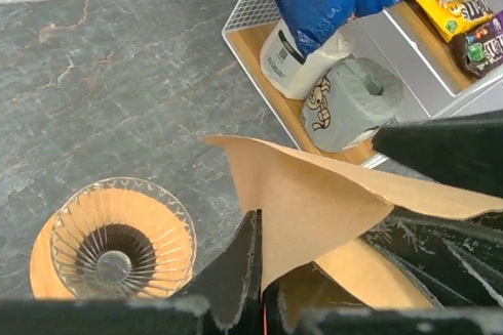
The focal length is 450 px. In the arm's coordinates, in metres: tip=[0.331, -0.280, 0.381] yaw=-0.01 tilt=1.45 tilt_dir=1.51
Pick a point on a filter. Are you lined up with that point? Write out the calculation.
Filter: pixel (122, 231)
Where the gripper would land if lowered vertically: (264, 220)
Offset right in the picture ≈ -0.027 m
Offset up in the picture ≈ 0.078 m, after correcting for the viewing angle (in raw pixels, the point is below the landing spot)
Picture right, in the arm's axes = (cos(yaw), sin(yaw)) = (cos(-0.01), sin(-0.01)) = (1.000, -0.010)
Picture up, in the arm's axes = (-sin(yaw), cos(yaw)) = (0.010, 1.000)
Move = offset right × picture right + offset up × picture up = -0.027 × (1.000, -0.010) + 0.078 × (0.010, 1.000) = (-0.026, 0.078) m
Target = tip + move = (0.331, -0.280) + (-0.026, 0.078) = (0.305, -0.202) m
Distance to move = √((-0.026)² + 0.078²) = 0.082 m
Lined up (within 0.02 m)? 0.082 ≥ 0.02, so no
